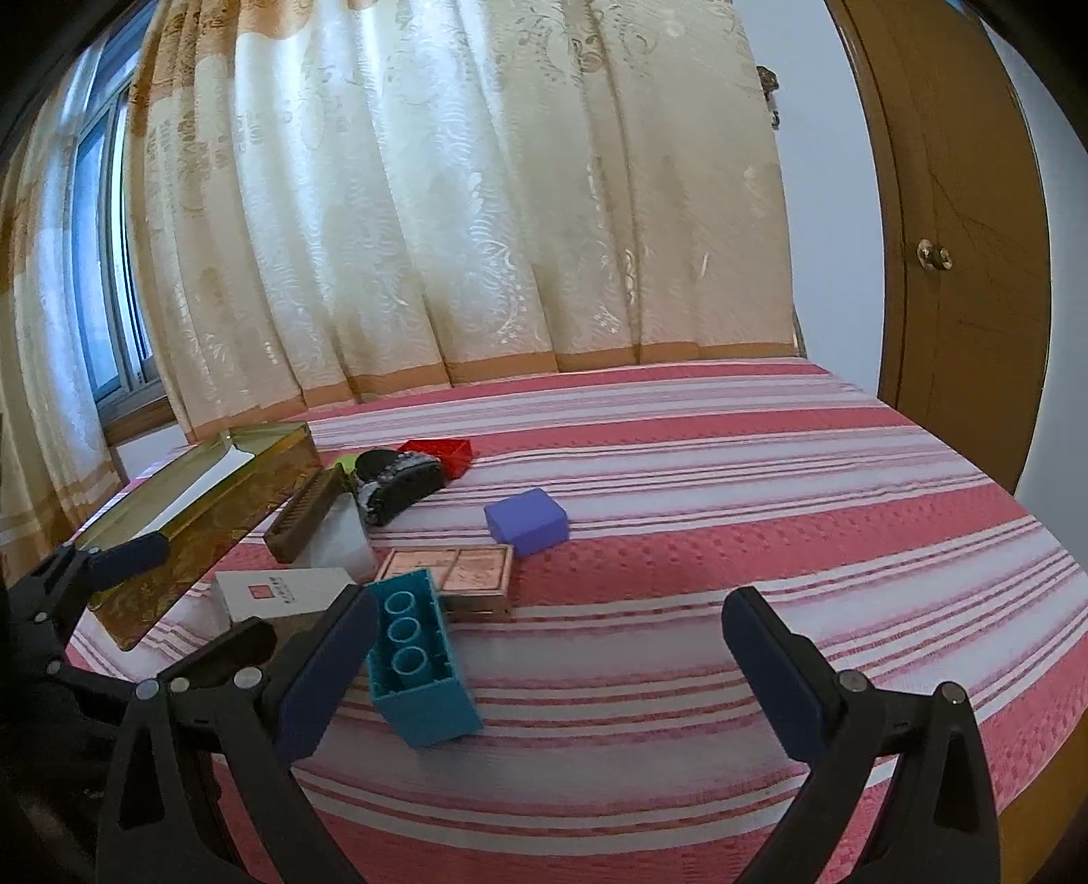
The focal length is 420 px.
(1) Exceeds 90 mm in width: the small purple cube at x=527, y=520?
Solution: No.
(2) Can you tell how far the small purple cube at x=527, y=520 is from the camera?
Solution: Its depth is about 23.8 cm.
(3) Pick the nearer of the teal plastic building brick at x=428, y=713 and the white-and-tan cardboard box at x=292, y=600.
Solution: I'd say the teal plastic building brick.
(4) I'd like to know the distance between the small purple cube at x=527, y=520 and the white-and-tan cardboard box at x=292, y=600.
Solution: Around 13.5 cm.
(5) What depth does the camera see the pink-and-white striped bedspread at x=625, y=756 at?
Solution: The camera is 12.5 cm from the pink-and-white striped bedspread at x=625, y=756.
